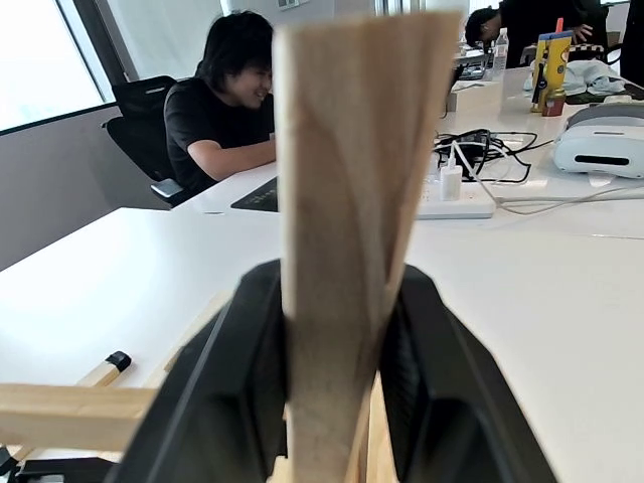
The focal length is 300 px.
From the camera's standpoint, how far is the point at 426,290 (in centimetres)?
6.9

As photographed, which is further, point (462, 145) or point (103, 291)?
point (462, 145)

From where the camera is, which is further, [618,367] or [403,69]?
[618,367]

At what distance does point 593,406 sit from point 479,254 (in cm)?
21.1

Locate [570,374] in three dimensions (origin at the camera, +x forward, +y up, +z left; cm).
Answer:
(25.3, -9.9, -20.0)

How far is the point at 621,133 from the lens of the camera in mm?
464

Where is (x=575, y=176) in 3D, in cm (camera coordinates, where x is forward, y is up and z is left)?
(53.5, 13.8, -43.3)

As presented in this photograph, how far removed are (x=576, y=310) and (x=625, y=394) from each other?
0.09 meters

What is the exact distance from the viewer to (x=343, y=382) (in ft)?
0.24

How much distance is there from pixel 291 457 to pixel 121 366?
33.3cm

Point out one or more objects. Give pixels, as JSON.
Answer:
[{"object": "leg", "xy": [342, 202]}]

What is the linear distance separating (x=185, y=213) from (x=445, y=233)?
56.4 cm

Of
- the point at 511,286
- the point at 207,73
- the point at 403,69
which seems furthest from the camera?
the point at 207,73

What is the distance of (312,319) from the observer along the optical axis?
6.4cm

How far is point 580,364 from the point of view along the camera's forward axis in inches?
10.17

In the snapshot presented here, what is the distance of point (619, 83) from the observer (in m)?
0.93

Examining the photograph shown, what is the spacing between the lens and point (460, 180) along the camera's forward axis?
0.47 meters

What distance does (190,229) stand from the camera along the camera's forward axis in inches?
24.57
